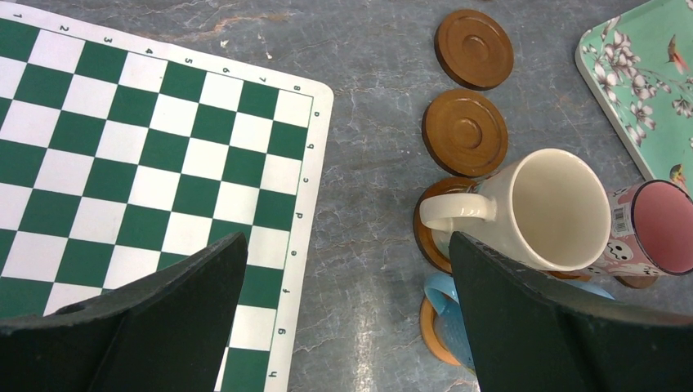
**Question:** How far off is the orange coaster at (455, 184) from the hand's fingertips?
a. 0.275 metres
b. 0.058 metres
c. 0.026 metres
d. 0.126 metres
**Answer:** a

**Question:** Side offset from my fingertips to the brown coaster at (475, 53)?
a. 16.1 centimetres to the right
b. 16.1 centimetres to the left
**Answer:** a

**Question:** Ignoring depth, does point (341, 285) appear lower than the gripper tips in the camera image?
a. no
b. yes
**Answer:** b

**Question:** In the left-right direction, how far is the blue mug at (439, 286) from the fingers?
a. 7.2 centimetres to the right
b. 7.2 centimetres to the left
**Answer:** a

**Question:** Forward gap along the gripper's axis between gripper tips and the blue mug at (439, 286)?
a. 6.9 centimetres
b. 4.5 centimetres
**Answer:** b

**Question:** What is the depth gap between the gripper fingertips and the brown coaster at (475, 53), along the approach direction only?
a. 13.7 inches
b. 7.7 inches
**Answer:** a

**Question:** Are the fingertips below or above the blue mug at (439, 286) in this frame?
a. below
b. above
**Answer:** b

